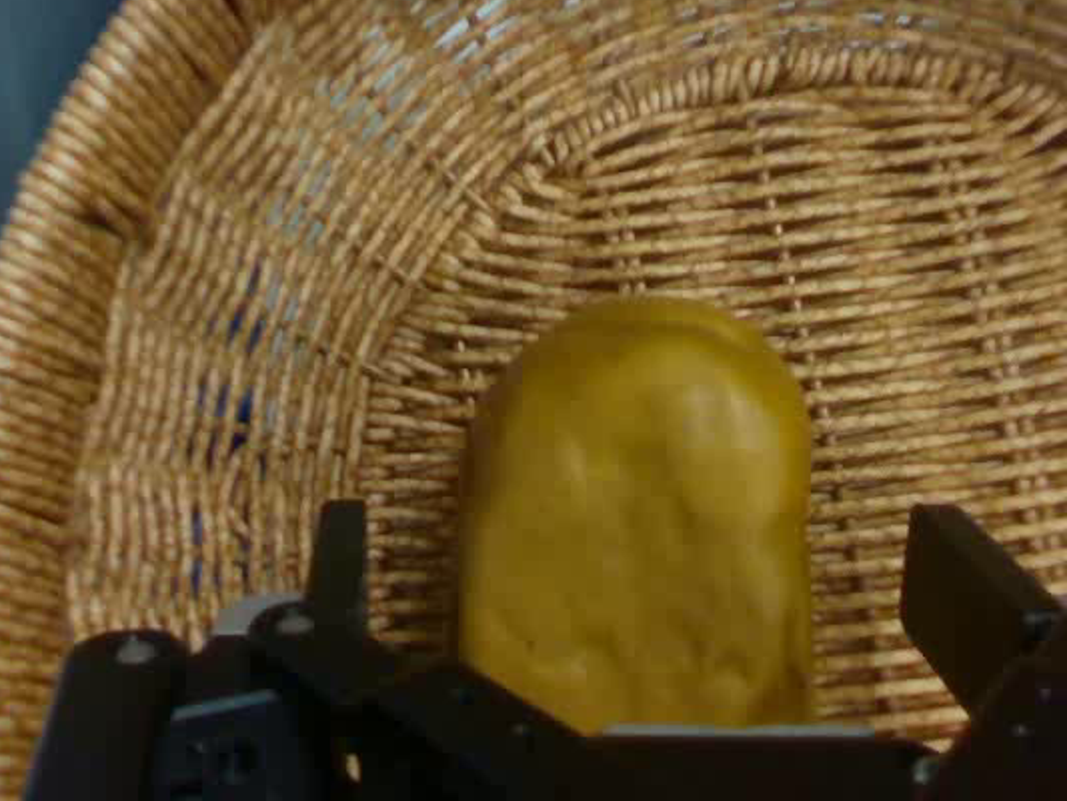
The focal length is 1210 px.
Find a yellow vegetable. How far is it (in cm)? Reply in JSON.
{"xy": [649, 511], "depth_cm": 18.5}
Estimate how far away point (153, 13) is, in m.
0.237
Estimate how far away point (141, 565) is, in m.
0.242
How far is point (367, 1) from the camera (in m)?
0.251
